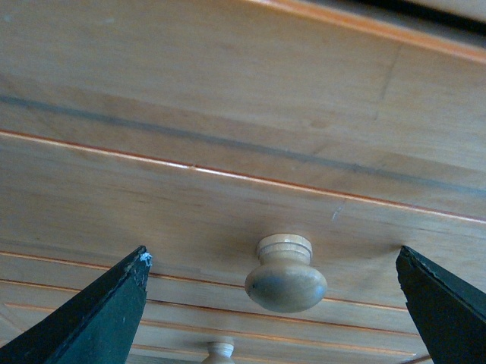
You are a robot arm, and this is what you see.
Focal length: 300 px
A grasp on the round knob requires a jaw opening of about two centimetres.
